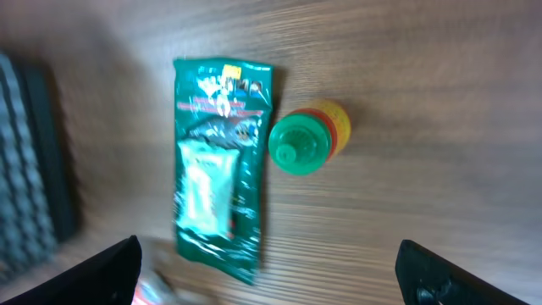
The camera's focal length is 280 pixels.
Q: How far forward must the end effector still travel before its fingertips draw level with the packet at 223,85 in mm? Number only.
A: 260
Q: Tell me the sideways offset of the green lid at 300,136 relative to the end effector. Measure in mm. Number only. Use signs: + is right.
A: +19
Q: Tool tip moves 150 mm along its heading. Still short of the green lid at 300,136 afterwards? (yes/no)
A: no
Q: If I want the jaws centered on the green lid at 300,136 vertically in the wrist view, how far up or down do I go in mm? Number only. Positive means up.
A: +8
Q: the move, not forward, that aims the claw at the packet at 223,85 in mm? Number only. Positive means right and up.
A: -56, +7
